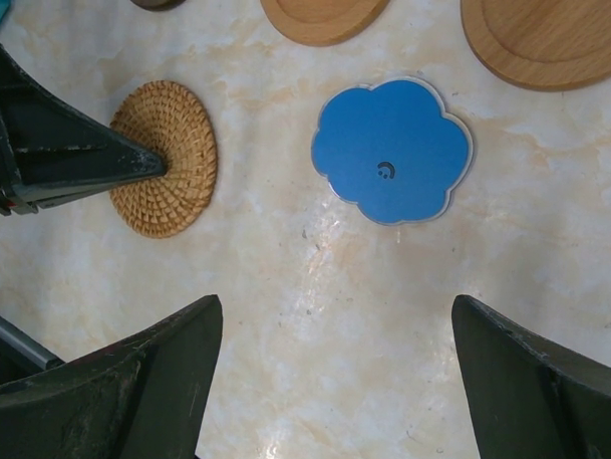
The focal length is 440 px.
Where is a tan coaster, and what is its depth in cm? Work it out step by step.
Pixel: (161, 118)
Edges: (164, 80), (164, 237)
Apparent size = 237 - 80 = 157 px
True size ~ 10.6 cm
Distance = focal length * true size / apparent size = 440 * 10.6 / 157 = 29.7 cm
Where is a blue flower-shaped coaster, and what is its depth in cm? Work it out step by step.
Pixel: (390, 143)
Edges: (340, 197), (442, 106)
Apparent size = sqrt((442 - 340)**2 + (197 - 106)**2) = 137 px
True size ~ 7.1 cm
Distance = focal length * true size / apparent size = 440 * 7.1 / 137 = 22.8 cm
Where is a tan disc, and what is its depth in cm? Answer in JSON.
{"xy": [553, 44], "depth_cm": 18.7}
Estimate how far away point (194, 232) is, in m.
0.294
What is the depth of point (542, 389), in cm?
8.3
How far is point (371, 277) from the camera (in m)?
0.238
